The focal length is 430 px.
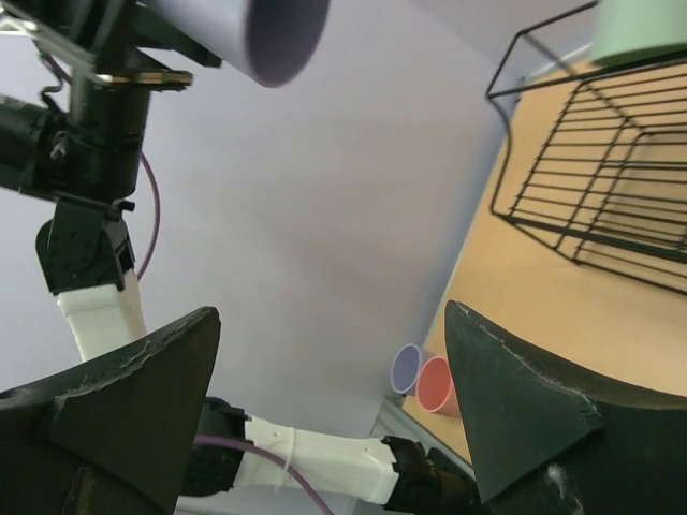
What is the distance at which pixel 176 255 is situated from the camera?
707 millimetres

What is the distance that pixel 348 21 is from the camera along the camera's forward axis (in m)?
0.78

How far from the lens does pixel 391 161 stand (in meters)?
0.83

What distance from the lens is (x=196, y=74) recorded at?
0.69 meters

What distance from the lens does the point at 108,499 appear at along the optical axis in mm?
81

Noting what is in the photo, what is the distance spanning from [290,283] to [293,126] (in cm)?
28.4

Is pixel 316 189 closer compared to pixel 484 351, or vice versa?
pixel 484 351

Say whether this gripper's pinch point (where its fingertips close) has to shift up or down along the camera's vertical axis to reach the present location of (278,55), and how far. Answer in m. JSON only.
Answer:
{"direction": "up", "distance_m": 0.149}

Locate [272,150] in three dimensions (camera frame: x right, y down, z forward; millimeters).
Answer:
(-130, -193, 748)

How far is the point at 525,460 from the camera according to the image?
8.3cm

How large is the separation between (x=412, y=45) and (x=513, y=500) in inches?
34.58

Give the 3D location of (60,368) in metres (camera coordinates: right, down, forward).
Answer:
(-0.442, 0.168, 0.650)

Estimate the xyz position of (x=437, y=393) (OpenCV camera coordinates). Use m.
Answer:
(0.134, 0.194, 0.616)

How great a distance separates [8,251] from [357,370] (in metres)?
0.61

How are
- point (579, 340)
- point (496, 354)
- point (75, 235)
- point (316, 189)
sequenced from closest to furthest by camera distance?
point (496, 354) → point (75, 235) → point (579, 340) → point (316, 189)

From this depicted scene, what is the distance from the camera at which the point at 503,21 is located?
2.539 ft

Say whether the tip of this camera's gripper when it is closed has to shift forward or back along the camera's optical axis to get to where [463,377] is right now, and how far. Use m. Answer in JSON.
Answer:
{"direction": "back", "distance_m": 0.023}

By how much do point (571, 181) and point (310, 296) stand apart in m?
0.48

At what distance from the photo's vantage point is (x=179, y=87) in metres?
0.33

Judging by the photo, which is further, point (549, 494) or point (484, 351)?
point (484, 351)

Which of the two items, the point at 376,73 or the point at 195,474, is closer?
the point at 195,474

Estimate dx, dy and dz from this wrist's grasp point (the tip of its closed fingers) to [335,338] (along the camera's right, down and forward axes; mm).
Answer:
(-14, 131, 666)

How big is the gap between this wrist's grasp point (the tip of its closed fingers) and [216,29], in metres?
0.18

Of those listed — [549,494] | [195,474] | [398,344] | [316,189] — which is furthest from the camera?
[398,344]

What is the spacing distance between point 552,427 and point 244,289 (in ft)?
2.33

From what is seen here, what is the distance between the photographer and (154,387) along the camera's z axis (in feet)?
0.33

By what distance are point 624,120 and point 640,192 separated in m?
0.13
